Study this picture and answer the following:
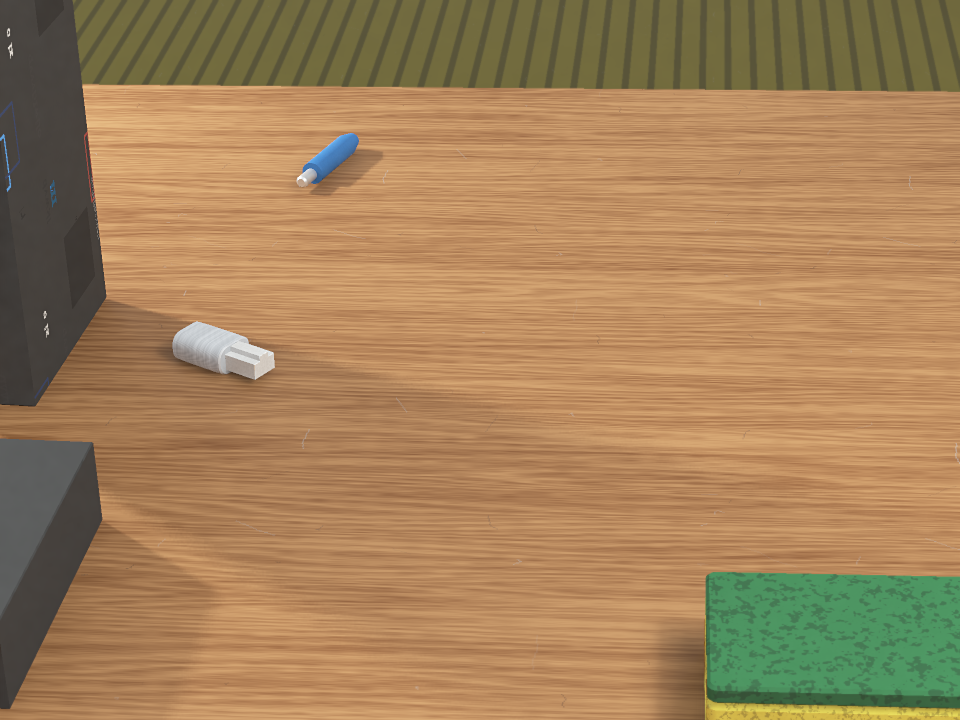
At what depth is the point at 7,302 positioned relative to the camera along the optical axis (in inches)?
34.15

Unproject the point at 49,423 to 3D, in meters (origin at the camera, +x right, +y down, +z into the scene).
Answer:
(-0.160, 0.024, 0.877)

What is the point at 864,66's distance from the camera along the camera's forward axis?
11.619ft

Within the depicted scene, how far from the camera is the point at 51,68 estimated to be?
0.885m

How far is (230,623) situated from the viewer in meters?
0.759

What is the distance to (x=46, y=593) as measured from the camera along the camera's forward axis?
0.754 meters

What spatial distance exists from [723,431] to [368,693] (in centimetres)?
19.7

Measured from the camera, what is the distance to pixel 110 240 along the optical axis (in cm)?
101.6

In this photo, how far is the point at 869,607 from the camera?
71.0 cm

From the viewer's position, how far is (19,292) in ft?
2.837

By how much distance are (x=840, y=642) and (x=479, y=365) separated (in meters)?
0.252

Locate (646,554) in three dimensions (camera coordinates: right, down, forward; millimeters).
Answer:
(56, 65, 788)

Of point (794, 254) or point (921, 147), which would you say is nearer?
point (794, 254)

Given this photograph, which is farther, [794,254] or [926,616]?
[794,254]

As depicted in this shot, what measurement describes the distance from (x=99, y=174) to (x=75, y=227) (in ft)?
0.524

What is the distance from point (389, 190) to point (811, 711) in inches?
17.20

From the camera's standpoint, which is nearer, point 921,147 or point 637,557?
point 637,557
